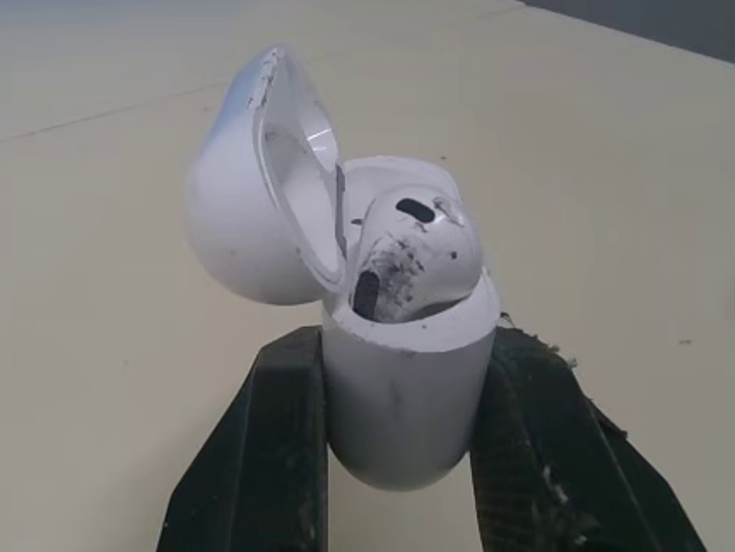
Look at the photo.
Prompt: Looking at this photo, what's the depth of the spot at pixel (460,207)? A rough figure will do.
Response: around 8 cm

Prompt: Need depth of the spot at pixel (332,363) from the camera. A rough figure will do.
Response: around 8 cm

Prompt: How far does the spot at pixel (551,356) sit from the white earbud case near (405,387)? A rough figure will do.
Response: around 2 cm

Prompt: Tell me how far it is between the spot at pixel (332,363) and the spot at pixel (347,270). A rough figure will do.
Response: around 1 cm

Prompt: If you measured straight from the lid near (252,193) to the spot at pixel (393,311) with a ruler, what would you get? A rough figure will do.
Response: around 2 cm

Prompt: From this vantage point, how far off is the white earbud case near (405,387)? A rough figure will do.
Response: around 7 cm

